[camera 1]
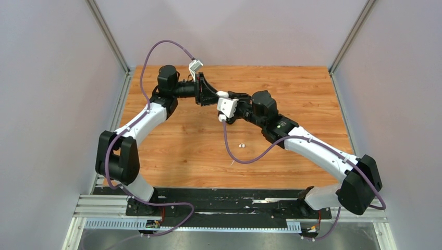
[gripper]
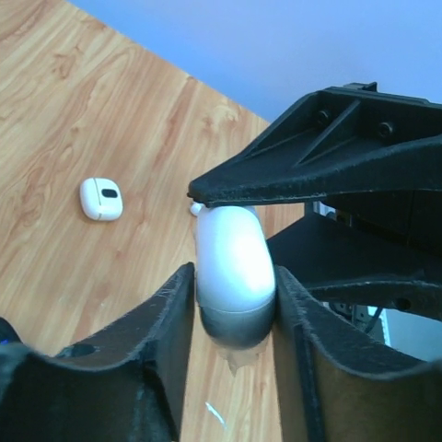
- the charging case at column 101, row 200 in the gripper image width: 0.045 meters
